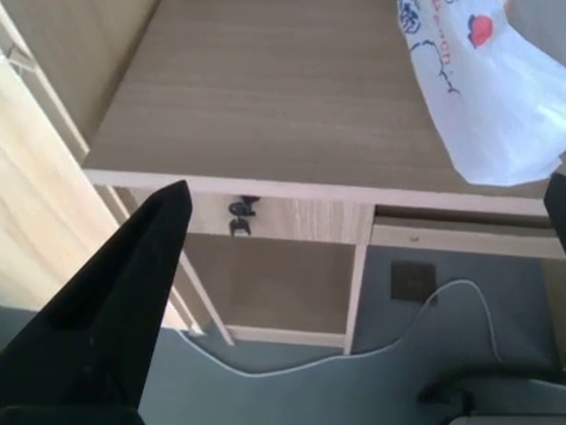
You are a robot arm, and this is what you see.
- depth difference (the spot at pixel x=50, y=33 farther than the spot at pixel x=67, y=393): 39.6cm.
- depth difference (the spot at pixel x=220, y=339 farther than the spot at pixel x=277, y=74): 52.6cm.
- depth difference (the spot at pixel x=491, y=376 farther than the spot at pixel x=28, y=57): 54.4cm.
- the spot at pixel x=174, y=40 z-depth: 60.6cm.
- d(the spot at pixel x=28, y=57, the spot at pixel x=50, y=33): 3.7cm.
